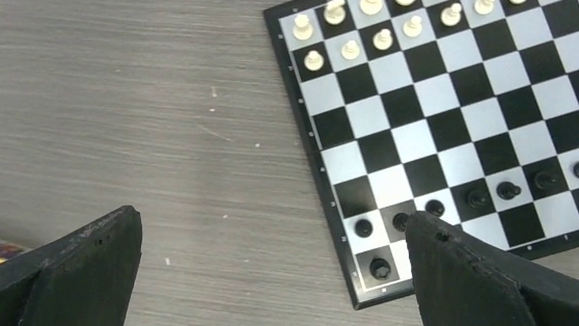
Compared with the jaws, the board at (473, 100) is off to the right.
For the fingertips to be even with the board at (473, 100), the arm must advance 211 millimetres.
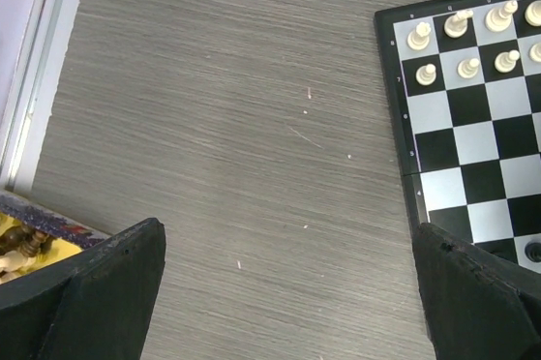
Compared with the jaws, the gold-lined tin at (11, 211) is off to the left.
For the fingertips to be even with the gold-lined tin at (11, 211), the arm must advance 123 millimetres.
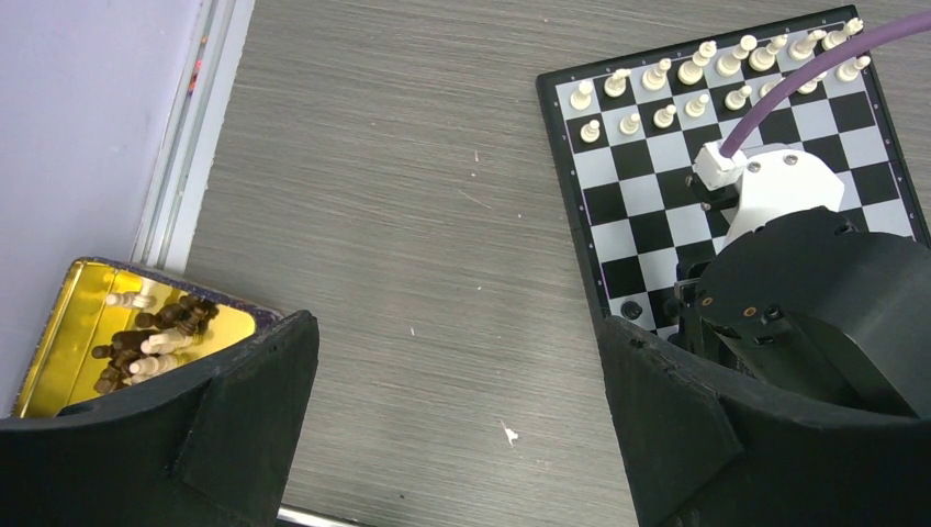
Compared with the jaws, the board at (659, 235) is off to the right.
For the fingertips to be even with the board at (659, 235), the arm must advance 192 millimetres.
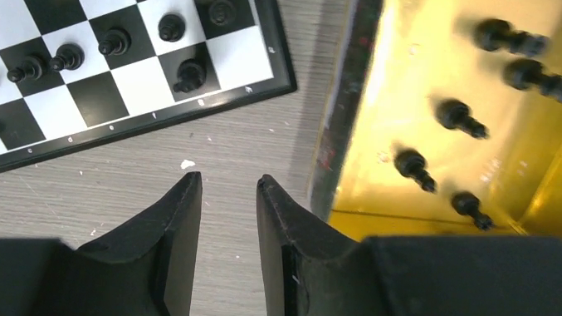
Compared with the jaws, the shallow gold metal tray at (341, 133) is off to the right.
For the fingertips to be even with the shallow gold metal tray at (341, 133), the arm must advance 53 millimetres.
